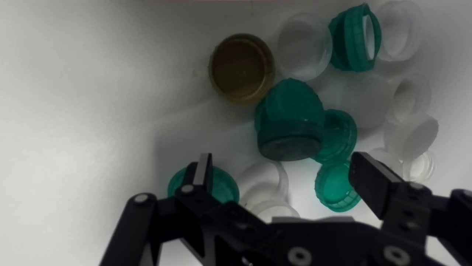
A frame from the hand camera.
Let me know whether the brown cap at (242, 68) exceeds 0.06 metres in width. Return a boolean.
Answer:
False
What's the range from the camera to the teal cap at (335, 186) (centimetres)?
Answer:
~19.6 centimetres
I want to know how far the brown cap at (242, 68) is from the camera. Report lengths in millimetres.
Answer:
~153 millimetres
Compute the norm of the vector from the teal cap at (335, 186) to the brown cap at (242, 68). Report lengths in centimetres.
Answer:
~11.8 centimetres
